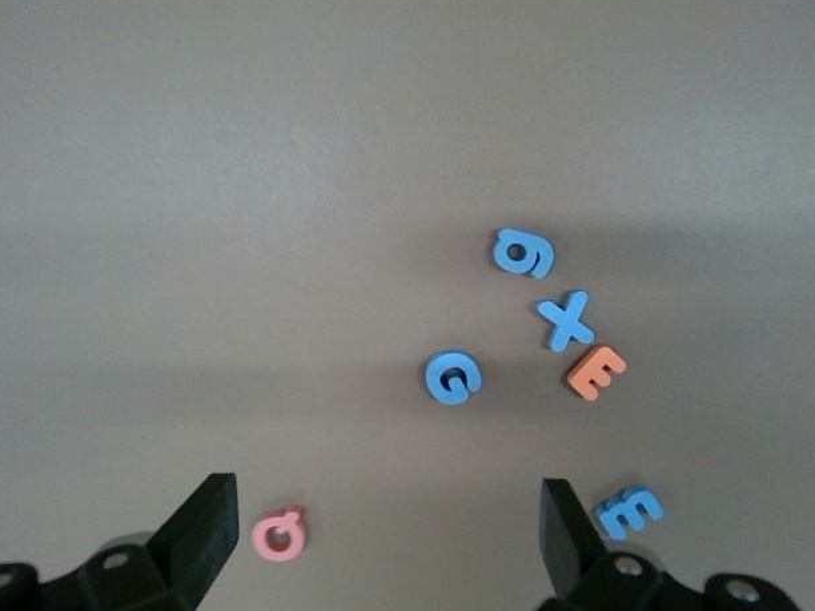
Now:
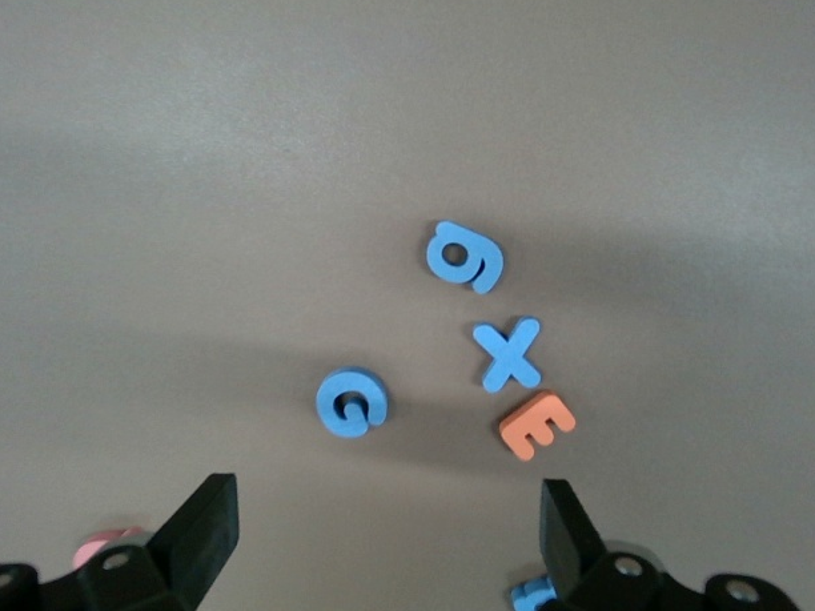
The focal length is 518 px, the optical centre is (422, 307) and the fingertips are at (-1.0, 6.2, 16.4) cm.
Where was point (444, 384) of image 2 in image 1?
[520, 350]
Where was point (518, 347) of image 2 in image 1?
[574, 314]
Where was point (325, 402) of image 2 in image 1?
[433, 380]
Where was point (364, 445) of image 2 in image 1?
[467, 407]
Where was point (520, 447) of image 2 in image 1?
[586, 391]
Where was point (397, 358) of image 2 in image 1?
[482, 337]
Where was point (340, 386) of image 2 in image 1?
[443, 366]
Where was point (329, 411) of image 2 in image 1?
[438, 387]
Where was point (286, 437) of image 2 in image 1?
[406, 413]
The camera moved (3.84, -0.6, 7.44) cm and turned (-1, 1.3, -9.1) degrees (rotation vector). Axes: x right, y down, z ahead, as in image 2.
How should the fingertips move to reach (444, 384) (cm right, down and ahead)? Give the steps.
Match in image 1: (520, 350)
Lens distortion: small
Without the rotation = (520, 350) rotated by (1, -1.3, 9.1) degrees = (501, 355)
Disparity in x = 501 - 444 = 57 px
Pixels from centre = 501 - 422 = 79 px
Depth = (focal length * move right - pixels from centre * move ahead) / disparity = (518 * 3.84 - 79 * 7.44) / 57 = (1989.12 - 587.76) / 57 = 1401.36 / 57 = 24.6 cm
Right of the camera = (x - centre x) * depth / focal length = (444 - 422) * 24.6 / 518 = 1.0 cm
Down from the camera = (y - centre y) * depth / focal length = (384 - 307) * 24.6 / 518 = 3.7 cm
From the fingertips = (right, down, depth) - fingertips = (1.0, 3.7, 24.6) - (-1.0, 6.2, 16.4) = (2.0, -2.5, 8.2) cm
Would the fingertips close on that exact spot? no
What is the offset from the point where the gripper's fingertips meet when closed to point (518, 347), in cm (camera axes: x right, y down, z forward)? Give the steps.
Match in image 1: (574, 314)
Lens distortion: small
Without the rotation = (574, 314) rotated by (1, -1.3, 9.1) degrees = (559, 328)
Disparity in x = 559 - 518 = 41 px
Pixels from centre = 559 - 422 = 137 px
Depth = (focal length * move right - pixels from centre * move ahead) / disparity = (518 * 3.84 - 137 * 7.44) / 41 = (1989.12 - 1019.28) / 41 = 969.84 / 41 = 23.7 cm
Right of the camera = (x - centre x) * depth / focal length = (518 - 422) * 23.7 / 518 = 4.4 cm
Down from the camera = (y - centre y) * depth / focal length = (347 - 307) * 23.7 / 518 = 1.8 cm
From the fingertips = (right, down, depth) - fingertips = (4.4, 1.8, 23.7) - (-1.0, 6.2, 16.4) = (5.4, -4.4, 7.3) cm
Would the fingertips close on that exact spot? no
